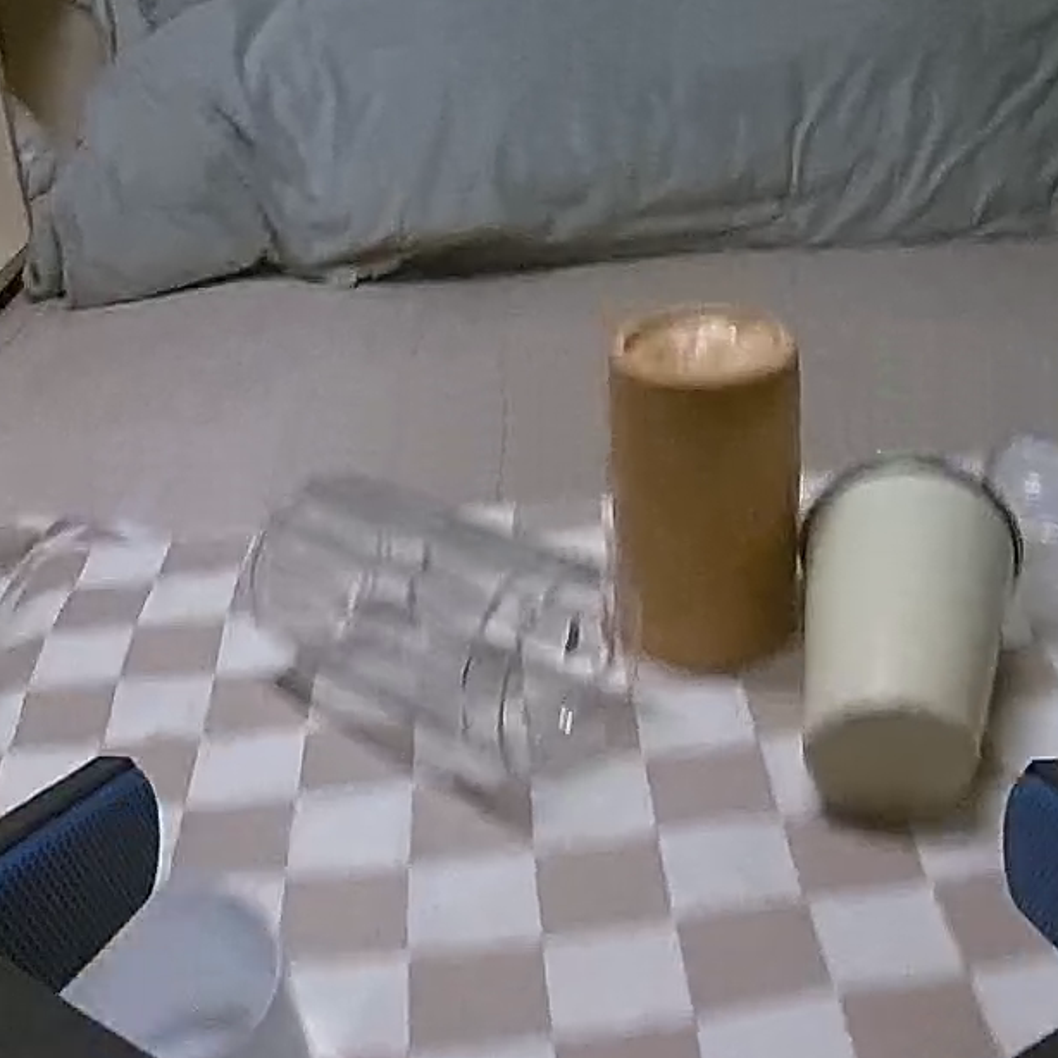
If the fingers spread to 6 in, is the small white cup located at column 914, row 553 too wide for them?
Answer: no
Find the small white cup located at column 914, row 553 in the image. Is the checkered cloth located at column 655, row 934 to the right or left of it?
Answer: left
If you start at the checkered cloth located at column 655, row 934 and move toward the small white cup located at column 914, row 553 in the picture, do you go down or up?
Answer: up
